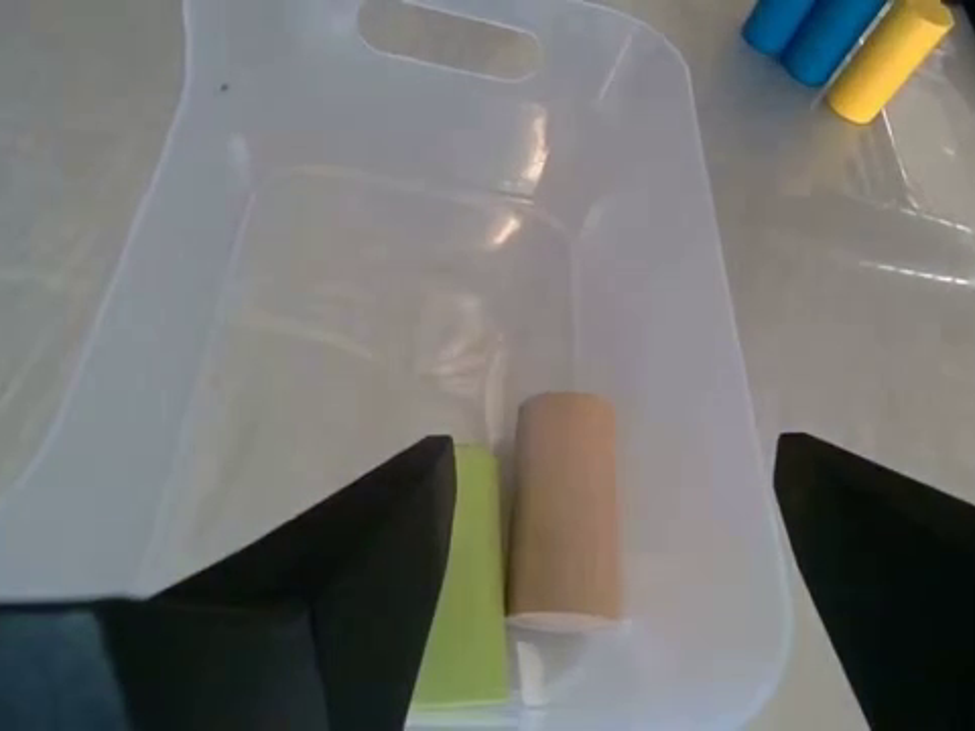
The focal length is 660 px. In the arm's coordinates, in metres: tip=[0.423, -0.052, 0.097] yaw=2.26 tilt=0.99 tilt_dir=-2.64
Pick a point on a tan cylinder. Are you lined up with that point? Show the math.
Tan cylinder: pixel (567, 508)
Going straight down, the gripper lands at: (513, 590)
Gap right in the picture ≈ 0.013 m
Gap up in the picture ≈ 0.020 m
Picture right, in the arm's axes = (cos(yaw), sin(yaw)) = (cos(2.26), sin(2.26)) = (-0.636, 0.772)
Picture up, in the arm's axes = (-sin(yaw), cos(yaw)) = (-0.772, -0.636)
Move = gap right · picture right + gap up · picture up = 0.013 · (-0.636, 0.772) + 0.020 · (-0.772, -0.636) = (-0.024, -0.003) m
Goal = tip + move = (0.423, -0.052) + (-0.024, -0.003) = (0.399, -0.055) m
Length of the move = √((-0.024)² + (-0.003)²) = 0.024 m
Lined up (within 0.02 m)? 0.024 ≥ 0.02, so no
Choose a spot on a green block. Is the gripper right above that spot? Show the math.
Green block: pixel (466, 589)
Going straight down, the gripper lands at: (513, 590)
Gap right in the picture ≈ -0.013 m
Gap up in the picture ≈ -0.003 m
Picture right, in the arm's axes = (cos(yaw), sin(yaw)) = (cos(2.26), sin(2.26)) = (-0.636, 0.772)
Picture up, in the arm's axes = (-sin(yaw), cos(yaw)) = (-0.772, -0.636)
Move = gap right · picture right + gap up · picture up = -0.013 · (-0.636, 0.772) + (-0.003) · (-0.772, -0.636) = (0.011, -0.008) m
Goal = tip + move = (0.423, -0.052) + (0.011, -0.008) = (0.434, -0.060) m
Length of the move = √(0.011² + (-0.008)²) = 0.014 m
Lined up (within 0.02 m)? 0.014 < 0.02, so yes
